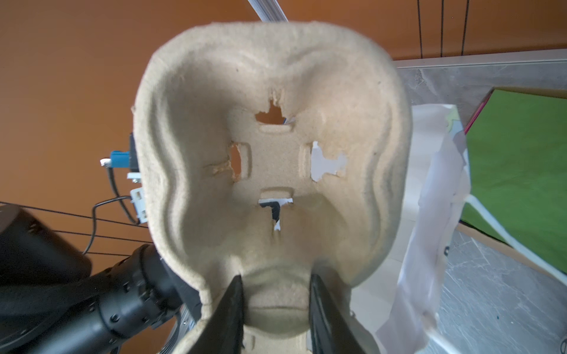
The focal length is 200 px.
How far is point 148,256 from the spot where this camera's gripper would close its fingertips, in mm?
124

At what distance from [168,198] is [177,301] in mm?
125

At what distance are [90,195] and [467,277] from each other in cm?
68.7

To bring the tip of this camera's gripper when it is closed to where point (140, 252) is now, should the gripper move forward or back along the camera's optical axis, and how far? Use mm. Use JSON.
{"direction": "forward", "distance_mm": 68}

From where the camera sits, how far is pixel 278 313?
0.085 m

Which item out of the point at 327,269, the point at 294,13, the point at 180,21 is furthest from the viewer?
the point at 294,13

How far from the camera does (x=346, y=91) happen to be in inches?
3.15

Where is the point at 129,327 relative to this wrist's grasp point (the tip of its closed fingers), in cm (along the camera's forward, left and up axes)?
(5.1, 10.9, -5.6)

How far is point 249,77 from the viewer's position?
2.86 inches

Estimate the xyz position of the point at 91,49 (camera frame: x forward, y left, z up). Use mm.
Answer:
(358, 335, 207)

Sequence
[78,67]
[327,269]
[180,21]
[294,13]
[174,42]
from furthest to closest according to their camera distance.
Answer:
[294,13], [180,21], [78,67], [327,269], [174,42]

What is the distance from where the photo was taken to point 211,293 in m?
0.086

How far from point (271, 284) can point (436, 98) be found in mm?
489

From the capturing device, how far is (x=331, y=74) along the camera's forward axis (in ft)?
0.248

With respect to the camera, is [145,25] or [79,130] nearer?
[79,130]

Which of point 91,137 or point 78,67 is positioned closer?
point 78,67

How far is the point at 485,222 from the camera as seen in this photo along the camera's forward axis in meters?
0.265

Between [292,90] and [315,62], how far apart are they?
13mm

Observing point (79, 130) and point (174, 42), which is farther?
point (79, 130)

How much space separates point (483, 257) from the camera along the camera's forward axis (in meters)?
0.291

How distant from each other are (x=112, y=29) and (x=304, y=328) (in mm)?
529

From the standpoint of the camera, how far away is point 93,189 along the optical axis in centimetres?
41.3

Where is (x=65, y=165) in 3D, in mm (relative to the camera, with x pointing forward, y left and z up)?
(375, 402, 12)

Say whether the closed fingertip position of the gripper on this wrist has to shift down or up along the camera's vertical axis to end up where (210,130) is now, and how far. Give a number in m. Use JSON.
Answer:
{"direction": "up", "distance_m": 0.068}

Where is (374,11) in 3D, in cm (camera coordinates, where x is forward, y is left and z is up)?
(43.0, -21.2, 32.7)

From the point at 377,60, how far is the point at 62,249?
0.206 m

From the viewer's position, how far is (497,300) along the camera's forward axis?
270 mm
